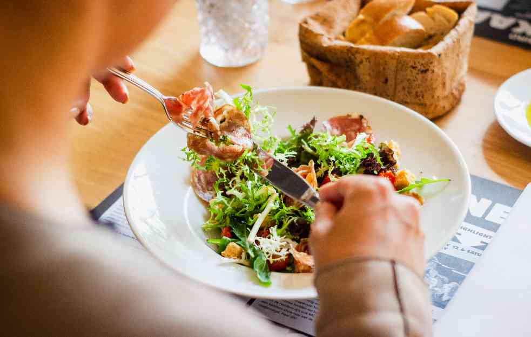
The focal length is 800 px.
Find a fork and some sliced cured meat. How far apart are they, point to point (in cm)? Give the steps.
Fork: pixel (163, 102), depth ≈ 67.9 cm
Sliced cured meat: pixel (227, 136), depth ≈ 67.6 cm
Gap in the image plane ≈ 6.1 cm
Depth gap = 67.9 - 67.6 = 0.3 cm
Total distance = √(gap in the image plane² + depth gap²) = √(6.1² + 0.3²) = 6.1 cm
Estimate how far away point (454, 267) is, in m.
0.681
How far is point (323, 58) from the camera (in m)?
0.857
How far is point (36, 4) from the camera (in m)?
0.418
